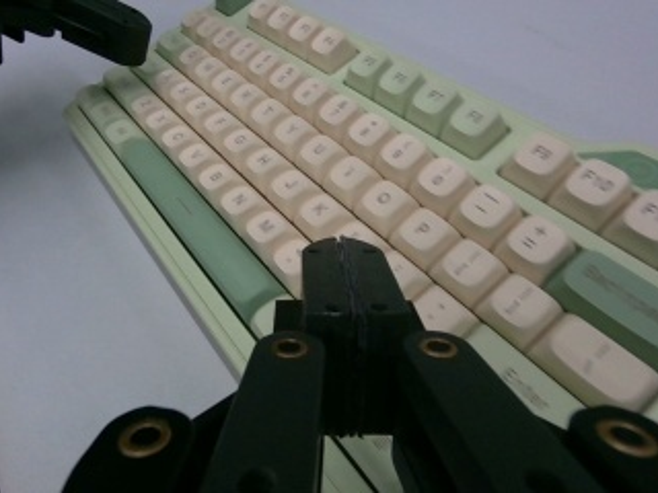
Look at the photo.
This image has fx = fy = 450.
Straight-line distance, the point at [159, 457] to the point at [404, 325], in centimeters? approx 4.0 cm
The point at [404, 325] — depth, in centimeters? 7.1 cm or so.
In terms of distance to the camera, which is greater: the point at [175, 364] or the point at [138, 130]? The point at [138, 130].
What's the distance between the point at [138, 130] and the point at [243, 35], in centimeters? Approximately 7.5 cm.
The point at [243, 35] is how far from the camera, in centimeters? 23.5 cm from the camera.
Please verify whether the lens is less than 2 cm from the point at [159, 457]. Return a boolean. false
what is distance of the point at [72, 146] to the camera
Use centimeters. Approximately 26.3 cm.
